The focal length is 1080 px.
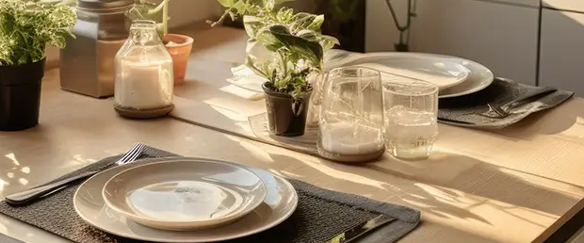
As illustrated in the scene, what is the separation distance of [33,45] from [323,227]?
2.05ft

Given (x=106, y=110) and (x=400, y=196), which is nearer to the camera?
(x=400, y=196)

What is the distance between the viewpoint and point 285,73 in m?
1.74

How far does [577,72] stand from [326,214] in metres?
1.35

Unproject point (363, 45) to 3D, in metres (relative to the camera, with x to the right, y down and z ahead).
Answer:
(0.19, -0.21, 3.01)

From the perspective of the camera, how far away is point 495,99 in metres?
1.93

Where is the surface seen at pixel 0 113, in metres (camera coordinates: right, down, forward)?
(-0.47, -0.01, 1.72)

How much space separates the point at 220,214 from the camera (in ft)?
4.45

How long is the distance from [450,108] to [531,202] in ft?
1.36

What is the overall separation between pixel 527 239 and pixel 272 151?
1.56 feet

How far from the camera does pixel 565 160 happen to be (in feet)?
5.49

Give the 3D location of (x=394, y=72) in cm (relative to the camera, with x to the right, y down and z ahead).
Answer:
(19, -9, 205)

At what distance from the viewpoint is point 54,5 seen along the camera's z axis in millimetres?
1805

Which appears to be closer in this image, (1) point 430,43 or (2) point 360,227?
(2) point 360,227

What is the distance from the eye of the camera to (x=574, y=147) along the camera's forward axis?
5.68ft

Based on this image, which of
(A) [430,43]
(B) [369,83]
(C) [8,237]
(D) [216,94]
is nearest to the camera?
(C) [8,237]

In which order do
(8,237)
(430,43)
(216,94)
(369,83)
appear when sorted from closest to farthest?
(8,237)
(369,83)
(216,94)
(430,43)

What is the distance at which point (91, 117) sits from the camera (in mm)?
1825

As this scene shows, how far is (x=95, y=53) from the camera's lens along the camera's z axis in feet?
6.27

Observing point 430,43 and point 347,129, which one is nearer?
point 347,129

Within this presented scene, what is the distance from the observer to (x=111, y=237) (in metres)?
1.33

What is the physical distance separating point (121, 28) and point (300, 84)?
377 mm

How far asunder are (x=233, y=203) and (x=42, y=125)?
499mm
